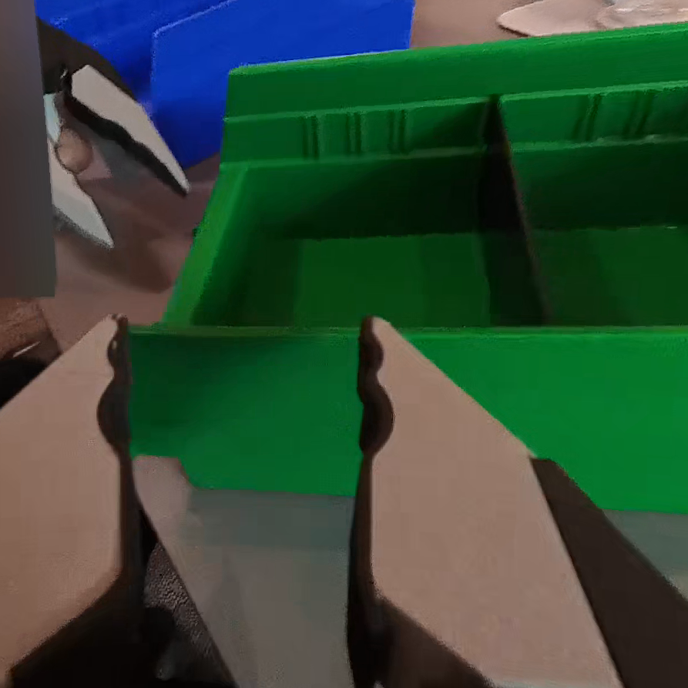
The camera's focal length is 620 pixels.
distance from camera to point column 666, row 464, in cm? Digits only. 21.9
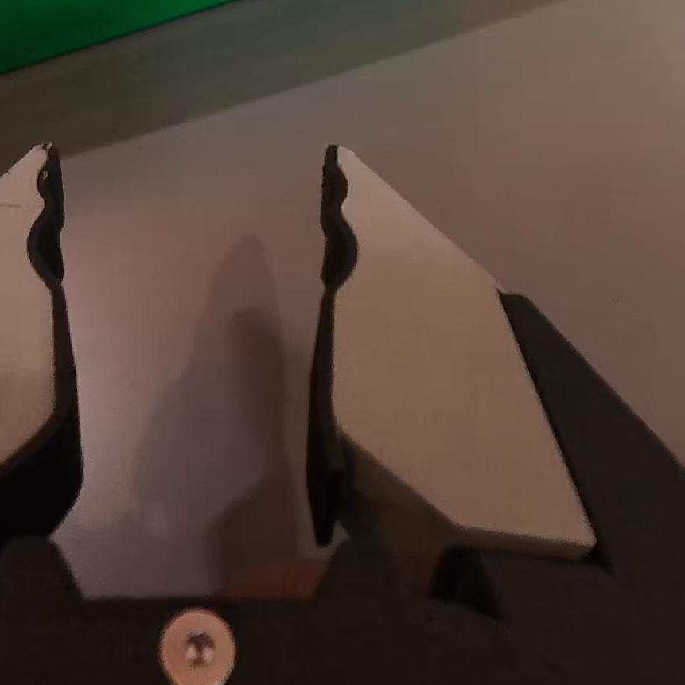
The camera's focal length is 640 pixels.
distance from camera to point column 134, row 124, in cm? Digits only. 21.3
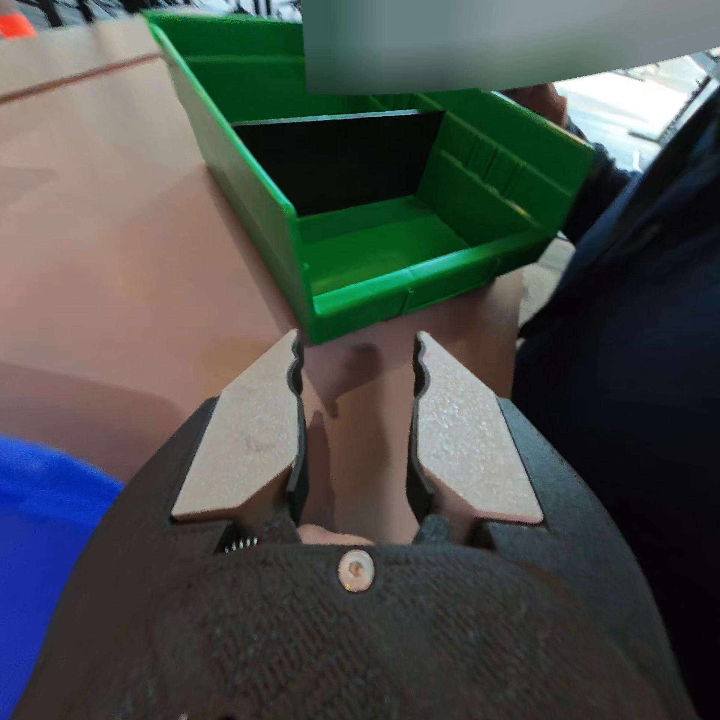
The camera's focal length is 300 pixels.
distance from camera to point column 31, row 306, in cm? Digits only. 19.7
